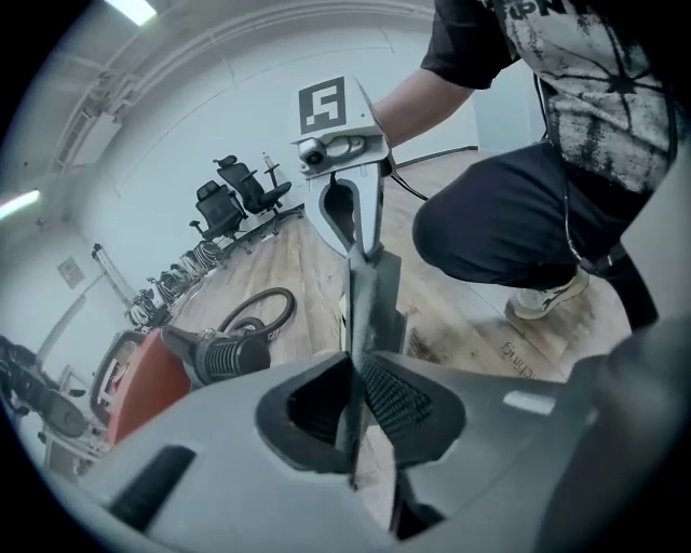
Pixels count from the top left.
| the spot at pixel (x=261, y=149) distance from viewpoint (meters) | 1.85 |
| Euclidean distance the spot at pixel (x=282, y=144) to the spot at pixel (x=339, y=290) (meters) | 2.45 |
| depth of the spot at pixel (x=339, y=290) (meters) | 0.72 |
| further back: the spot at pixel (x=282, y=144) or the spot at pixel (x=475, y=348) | spot at pixel (x=282, y=144) |
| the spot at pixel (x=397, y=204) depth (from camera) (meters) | 1.28 |
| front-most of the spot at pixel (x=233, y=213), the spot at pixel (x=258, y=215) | spot at pixel (x=233, y=213) |
